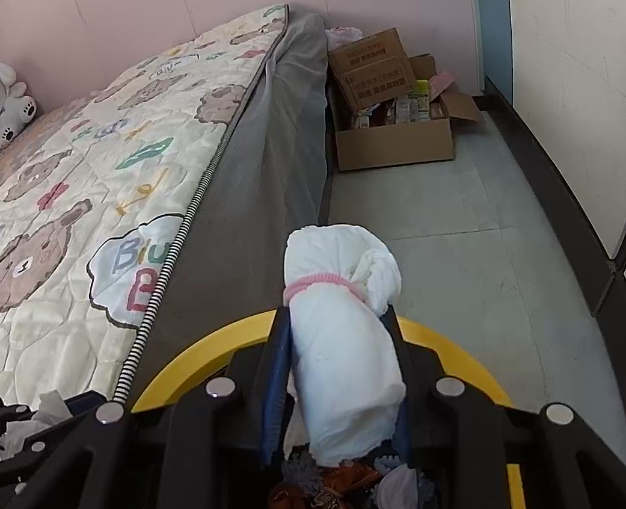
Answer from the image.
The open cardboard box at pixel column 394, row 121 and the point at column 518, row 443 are 141.2 centimeters apart.
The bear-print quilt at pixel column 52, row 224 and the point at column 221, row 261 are 29.5 centimeters apart.
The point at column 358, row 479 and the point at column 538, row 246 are 83.9 centimeters apart.
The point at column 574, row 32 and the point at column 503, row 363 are 74.4 centimeters apart.
